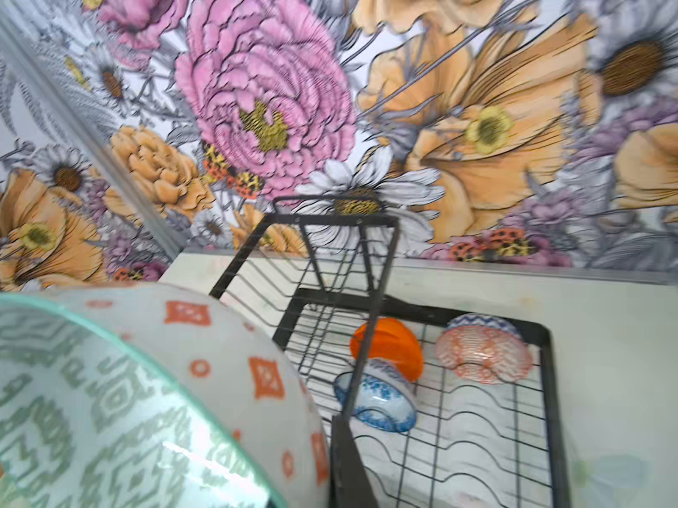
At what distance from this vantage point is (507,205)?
0.51 m

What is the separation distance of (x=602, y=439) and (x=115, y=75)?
97.0 centimetres

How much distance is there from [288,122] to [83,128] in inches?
21.30

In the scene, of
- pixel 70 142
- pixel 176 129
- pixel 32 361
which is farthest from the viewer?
pixel 70 142

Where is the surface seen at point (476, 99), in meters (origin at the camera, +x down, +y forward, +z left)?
(-0.199, 0.421, -0.189)

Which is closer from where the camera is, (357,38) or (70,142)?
(357,38)

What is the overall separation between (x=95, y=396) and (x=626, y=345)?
61.6 centimetres

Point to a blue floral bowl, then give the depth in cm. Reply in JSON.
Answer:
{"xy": [377, 400], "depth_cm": 37.5}

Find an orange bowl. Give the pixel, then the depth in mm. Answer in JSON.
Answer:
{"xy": [388, 347], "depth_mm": 409}

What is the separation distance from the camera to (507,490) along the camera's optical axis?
0.34 m

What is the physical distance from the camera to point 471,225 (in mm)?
560

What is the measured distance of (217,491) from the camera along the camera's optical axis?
4.29 inches

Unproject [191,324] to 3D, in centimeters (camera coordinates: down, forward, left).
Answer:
(1.6, 6.4, 3.5)

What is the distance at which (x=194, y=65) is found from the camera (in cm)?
50.0

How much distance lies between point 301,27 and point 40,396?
0.48 meters

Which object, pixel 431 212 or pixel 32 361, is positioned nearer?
pixel 32 361

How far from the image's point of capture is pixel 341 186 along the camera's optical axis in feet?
1.91

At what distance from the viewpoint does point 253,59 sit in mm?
467

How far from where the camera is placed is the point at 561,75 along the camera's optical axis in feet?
1.25

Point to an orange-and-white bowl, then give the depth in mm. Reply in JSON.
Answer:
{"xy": [483, 354], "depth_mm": 430}
